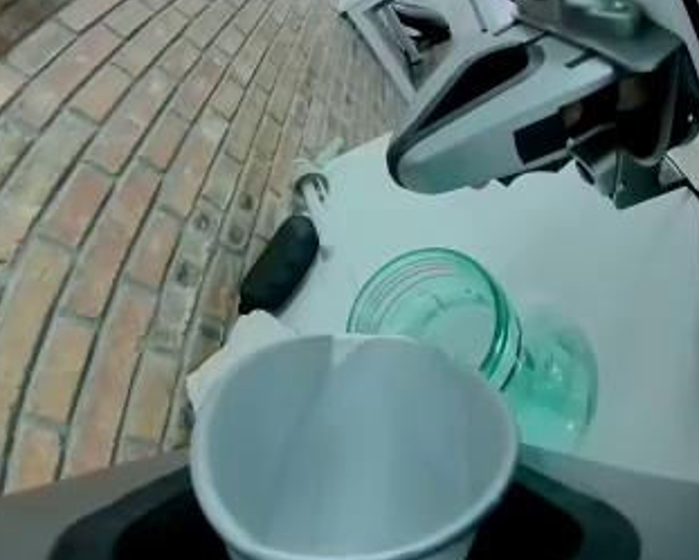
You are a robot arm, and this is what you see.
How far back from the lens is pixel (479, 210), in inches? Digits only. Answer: 16.6
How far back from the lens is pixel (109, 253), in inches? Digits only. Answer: 14.9
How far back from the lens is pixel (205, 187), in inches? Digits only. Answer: 20.9
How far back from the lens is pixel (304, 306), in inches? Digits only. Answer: 20.3
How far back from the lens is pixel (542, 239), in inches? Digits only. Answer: 14.1
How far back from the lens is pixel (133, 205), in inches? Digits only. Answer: 16.5
